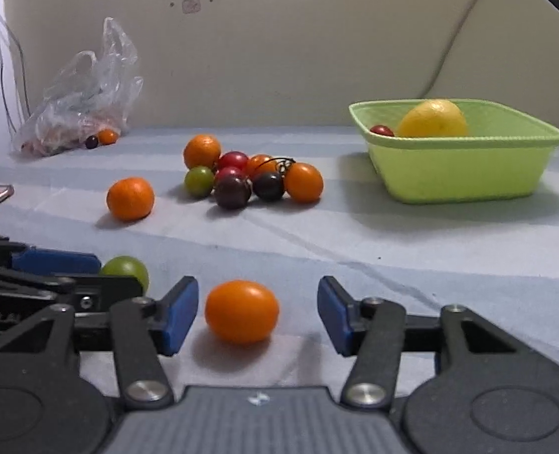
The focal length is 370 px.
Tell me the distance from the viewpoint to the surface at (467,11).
40.3 centimeters
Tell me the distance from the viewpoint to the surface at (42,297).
11.1 centimeters
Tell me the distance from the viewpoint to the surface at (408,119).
28.9 centimeters
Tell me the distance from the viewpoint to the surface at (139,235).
26.7 centimeters
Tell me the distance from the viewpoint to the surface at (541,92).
41.7 centimeters
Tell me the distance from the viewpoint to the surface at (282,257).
22.4 centimeters
